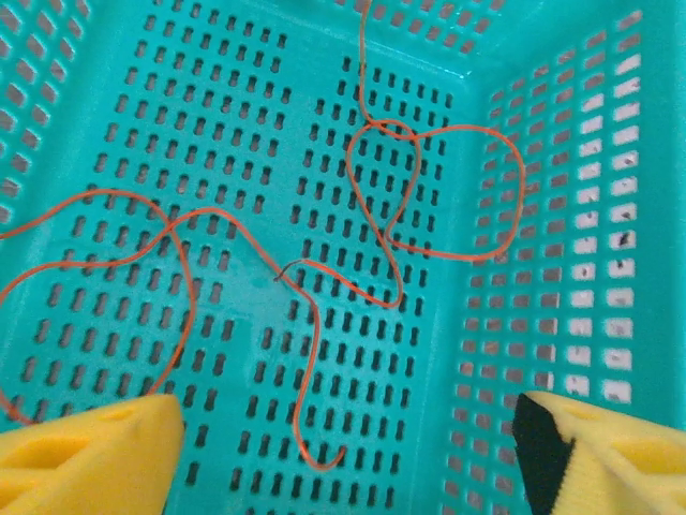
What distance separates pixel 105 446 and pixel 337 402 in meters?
0.14

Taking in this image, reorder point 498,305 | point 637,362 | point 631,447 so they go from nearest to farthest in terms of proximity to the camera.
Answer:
point 631,447
point 637,362
point 498,305

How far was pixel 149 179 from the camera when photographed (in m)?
0.19

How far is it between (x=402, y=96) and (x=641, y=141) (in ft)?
0.40

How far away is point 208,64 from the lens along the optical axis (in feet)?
0.68

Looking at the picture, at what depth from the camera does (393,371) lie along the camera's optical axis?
208 millimetres

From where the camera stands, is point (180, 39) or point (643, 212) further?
point (180, 39)

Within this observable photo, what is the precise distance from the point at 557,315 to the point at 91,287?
0.623 ft

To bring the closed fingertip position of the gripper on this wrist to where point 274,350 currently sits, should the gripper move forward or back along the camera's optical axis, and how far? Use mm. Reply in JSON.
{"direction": "forward", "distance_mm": 99}

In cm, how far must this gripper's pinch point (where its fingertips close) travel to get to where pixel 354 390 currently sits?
11.4

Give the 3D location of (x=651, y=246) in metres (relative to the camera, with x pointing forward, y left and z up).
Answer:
(0.140, -0.105, 0.004)

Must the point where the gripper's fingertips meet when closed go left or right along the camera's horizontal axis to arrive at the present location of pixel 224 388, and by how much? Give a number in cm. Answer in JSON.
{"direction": "left", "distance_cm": 5.1}

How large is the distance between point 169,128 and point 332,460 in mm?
171

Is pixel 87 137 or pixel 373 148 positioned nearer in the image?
pixel 87 137

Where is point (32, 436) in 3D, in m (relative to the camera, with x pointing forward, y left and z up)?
(0.072, 0.053, -0.031)

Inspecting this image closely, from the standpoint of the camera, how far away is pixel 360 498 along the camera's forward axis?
7.55 inches

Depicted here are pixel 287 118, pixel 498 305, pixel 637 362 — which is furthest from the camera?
pixel 287 118

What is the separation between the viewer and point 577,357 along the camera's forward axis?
152mm

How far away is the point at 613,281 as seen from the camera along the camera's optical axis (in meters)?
0.15

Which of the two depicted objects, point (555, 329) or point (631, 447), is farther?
point (555, 329)

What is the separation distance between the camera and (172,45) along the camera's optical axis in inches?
7.98

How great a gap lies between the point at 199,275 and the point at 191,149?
61mm

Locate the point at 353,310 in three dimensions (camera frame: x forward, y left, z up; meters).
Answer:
(0.206, -0.007, -0.025)

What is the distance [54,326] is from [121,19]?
0.14 meters

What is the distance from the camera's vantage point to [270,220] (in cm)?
20.2

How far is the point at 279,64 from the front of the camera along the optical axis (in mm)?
218

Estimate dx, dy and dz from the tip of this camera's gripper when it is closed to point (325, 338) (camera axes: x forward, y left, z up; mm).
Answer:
(106, 7, -3)
